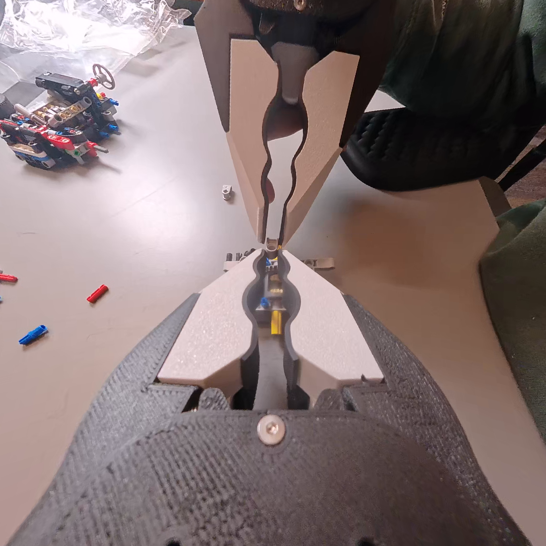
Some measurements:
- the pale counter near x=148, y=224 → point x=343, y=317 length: 7.9 inches.
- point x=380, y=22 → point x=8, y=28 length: 18.9 inches.
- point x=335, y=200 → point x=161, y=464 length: 9.5 inches.
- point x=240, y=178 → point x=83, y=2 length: 17.8 inches.
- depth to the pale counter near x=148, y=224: 8.4 inches.
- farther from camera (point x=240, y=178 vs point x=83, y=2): Point x=83, y=2.
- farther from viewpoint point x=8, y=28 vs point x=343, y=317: Point x=8, y=28.
